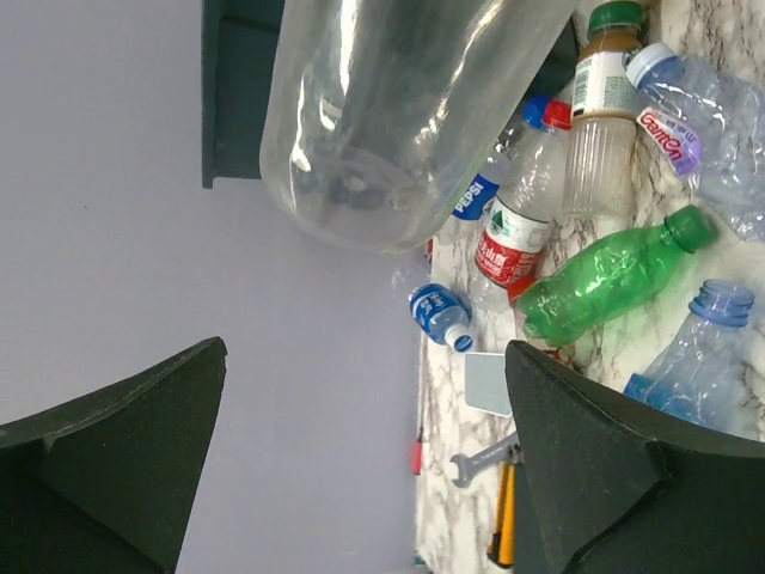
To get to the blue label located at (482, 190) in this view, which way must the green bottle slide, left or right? left
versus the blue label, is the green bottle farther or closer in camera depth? closer
